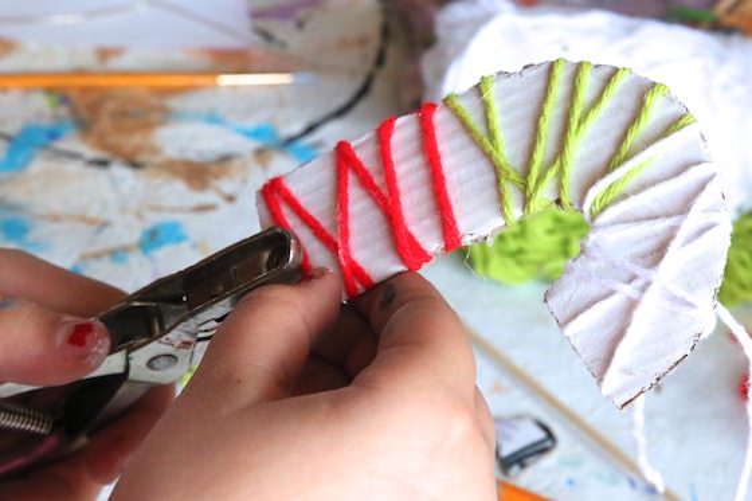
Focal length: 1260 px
Estimate the distance from the camera to the white cardboard shape. [m] Format: JSON

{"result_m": 0.312}

